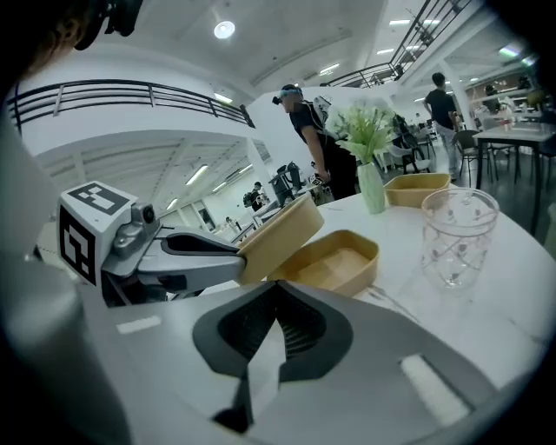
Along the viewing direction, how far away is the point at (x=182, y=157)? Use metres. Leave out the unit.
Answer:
2.40
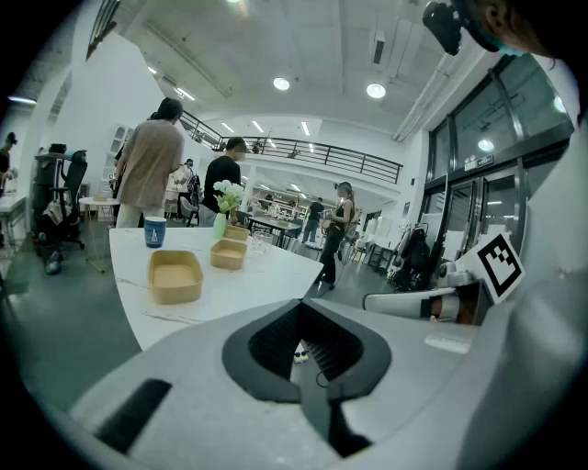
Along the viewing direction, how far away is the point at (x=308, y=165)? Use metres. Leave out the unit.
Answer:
4.28
